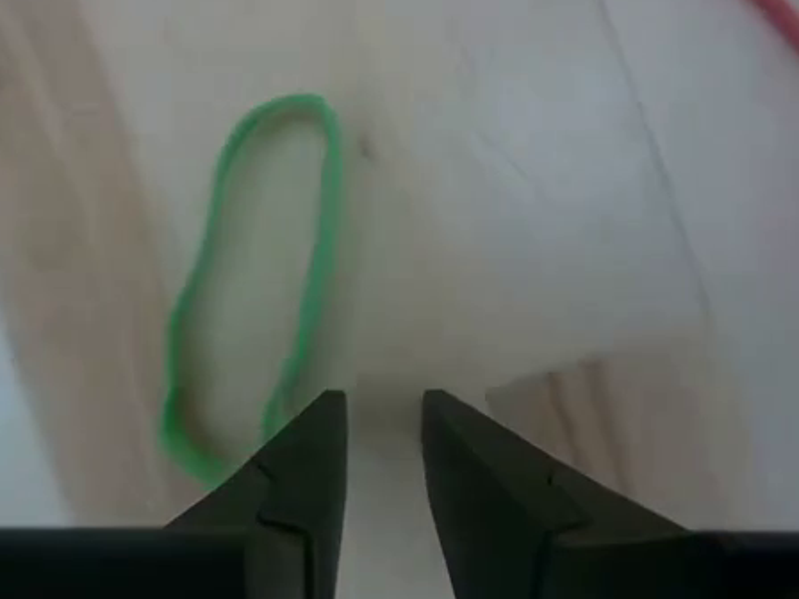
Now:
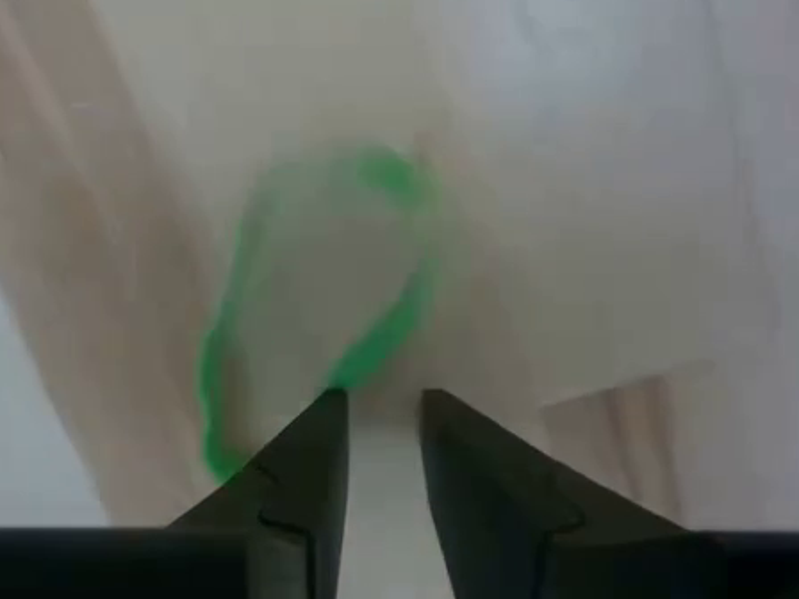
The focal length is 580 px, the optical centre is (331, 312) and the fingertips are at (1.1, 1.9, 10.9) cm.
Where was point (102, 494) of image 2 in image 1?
[62, 486]
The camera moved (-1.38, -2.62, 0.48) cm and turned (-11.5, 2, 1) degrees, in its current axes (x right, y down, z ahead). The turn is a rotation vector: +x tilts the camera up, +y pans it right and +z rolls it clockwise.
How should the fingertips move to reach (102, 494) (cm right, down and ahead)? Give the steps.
In image 1: (62, 486)
Lens distortion: small
Corrected for the turn = (62, 486) rotated by (11.5, -2, -1) degrees = (50, 371)
Parallax in y = 371 - 494 = -123 px
Pixels from centre = 371 - 312 = 59 px
Depth = (focal length * move down - pixels from centre * move ahead) / parallax = (580 * (-2.62) - 59 * 0.48) / (-123) = (-1519.6 - 28.32) / (-123) = -1547.92 / (-123) = 12.6 cm
Right of the camera = (x - centre x) * depth / focal length = (102 - 331) * 12.6 / 580 = -5.0 cm
Down from the camera = (y - centre y) * depth / focal length = (494 - 312) * 12.6 / 580 = 4.0 cm
From the fingertips = (right, down, depth) - fingertips = (-5.0, 4.0, 12.6) - (1.1, 1.9, 10.9) = (-6.1, 2.1, 1.7) cm
Between the fingers? no
